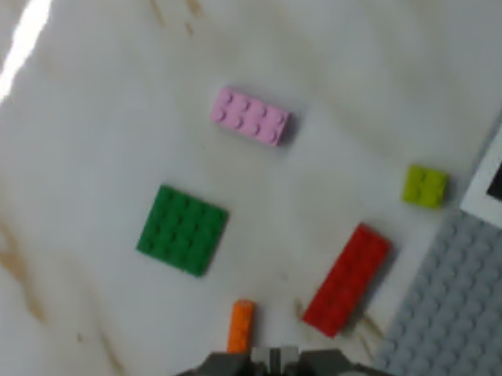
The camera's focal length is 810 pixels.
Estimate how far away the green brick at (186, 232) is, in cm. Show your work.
Real size ≈ 3.4 cm
Opposite edges: (147, 216), (217, 246)
Apparent size = √((217 − 147)² + (246 − 216)²) = 76 px
Depth = focal length × real size / apparent size = 810 × 3.4 / 76 = 36.2 cm
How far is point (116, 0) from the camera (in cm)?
36.3
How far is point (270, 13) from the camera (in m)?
0.352
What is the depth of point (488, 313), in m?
0.338
